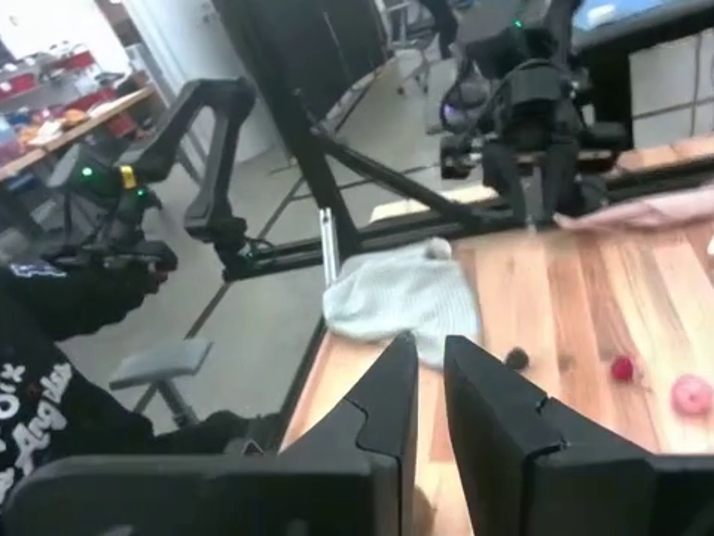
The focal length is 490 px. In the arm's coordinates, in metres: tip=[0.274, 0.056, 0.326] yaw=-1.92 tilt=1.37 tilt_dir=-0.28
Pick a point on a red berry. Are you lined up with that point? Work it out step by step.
Red berry: at (622, 367)
Spot straight below the gripper: below the picture
Gap right in the picture ≈ 0.139 m
Gap up in the picture ≈ 0.272 m
Picture right, in the arm's axes = (cos(yaw), sin(yaw)) = (cos(-1.92), sin(-1.92)) = (-0.342, -0.940)
Picture up, in the arm's axes = (-sin(yaw), cos(yaw)) = (0.940, -0.342)
Move = gap right × picture right + gap up × picture up = 0.139 × (-0.342, -0.940) + 0.272 × (0.940, -0.342) = (0.208, -0.224) m
Goal = tip + move = (0.274, 0.056) + (0.208, -0.224) = (0.482, -0.168) m
Distance to move = √(0.208² + (-0.224)²) = 0.306 m
Lined up (within 0.02 m)? 0.306 ≥ 0.02, so no
